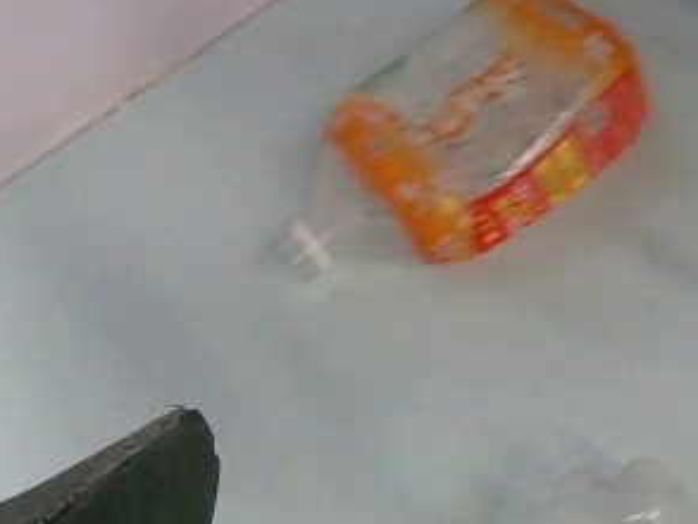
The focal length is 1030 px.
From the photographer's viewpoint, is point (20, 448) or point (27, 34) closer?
point (20, 448)

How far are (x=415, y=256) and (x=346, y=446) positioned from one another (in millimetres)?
110

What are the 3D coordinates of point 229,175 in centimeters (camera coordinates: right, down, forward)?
(-6.6, -5.0, 61.3)

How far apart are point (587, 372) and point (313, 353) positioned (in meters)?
0.136

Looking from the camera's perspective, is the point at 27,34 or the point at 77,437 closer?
the point at 77,437

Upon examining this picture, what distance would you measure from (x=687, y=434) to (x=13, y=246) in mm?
415

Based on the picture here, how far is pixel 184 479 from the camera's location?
0.145 metres

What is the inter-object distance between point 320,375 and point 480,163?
125mm

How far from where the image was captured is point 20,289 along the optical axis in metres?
0.610

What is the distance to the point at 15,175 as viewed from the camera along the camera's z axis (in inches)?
27.83

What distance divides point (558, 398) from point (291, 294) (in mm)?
159

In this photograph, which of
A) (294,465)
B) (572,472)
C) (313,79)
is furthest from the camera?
(313,79)

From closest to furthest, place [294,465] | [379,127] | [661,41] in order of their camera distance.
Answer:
1. [294,465]
2. [379,127]
3. [661,41]

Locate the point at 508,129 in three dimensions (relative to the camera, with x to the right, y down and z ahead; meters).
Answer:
(0.076, -0.062, 0.476)

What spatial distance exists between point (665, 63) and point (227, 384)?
0.289 metres

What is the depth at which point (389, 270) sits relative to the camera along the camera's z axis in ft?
1.705

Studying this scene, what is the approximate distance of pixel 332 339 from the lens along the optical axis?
19.80 inches

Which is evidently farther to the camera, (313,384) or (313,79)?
(313,79)

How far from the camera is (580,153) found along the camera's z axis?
477 mm

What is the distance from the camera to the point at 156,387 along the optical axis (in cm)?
52.4

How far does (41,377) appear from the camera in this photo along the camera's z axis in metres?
0.557

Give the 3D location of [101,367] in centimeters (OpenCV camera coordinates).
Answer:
(-12.3, 5.5, 54.6)

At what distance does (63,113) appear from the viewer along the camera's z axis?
0.702m
